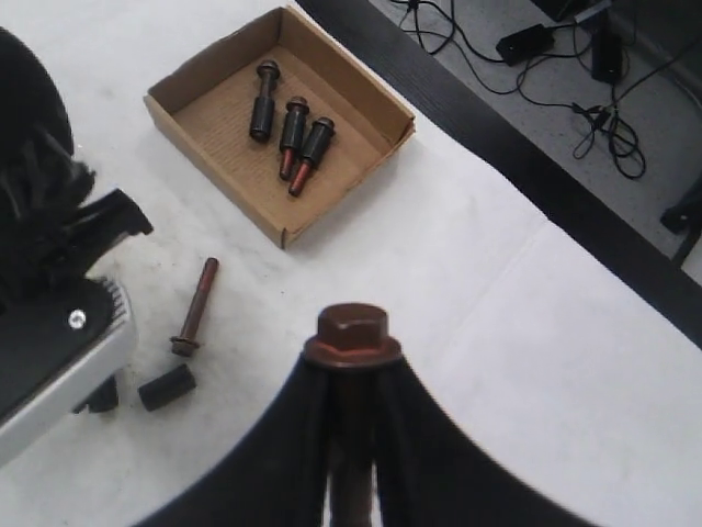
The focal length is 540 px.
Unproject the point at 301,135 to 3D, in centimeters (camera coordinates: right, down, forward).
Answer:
(-4.3, -8.6, 44.9)

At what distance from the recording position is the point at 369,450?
4.14 inches

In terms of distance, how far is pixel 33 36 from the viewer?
1.490 feet

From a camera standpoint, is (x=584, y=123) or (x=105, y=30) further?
(x=584, y=123)

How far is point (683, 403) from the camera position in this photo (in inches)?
17.13

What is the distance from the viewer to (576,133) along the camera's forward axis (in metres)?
1.47

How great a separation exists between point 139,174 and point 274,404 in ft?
1.24

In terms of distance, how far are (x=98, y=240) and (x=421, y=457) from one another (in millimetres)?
200

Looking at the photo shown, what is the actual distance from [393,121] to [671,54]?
1453mm

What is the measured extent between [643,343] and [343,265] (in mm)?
258

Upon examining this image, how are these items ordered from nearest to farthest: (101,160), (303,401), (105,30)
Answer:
(303,401) < (101,160) < (105,30)

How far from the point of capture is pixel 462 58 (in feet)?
4.92

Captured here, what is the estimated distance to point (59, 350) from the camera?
175 millimetres

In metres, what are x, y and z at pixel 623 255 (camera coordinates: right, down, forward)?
(0.240, 0.015, 0.477)

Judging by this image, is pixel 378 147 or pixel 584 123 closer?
pixel 378 147

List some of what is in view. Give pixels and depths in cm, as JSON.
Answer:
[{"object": "bolt", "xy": [351, 327], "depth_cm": 10.1}, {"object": "cardboard box", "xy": [214, 115], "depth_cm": 45.5}]

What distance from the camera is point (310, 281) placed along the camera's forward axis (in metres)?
0.42

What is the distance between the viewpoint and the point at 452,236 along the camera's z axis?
455mm
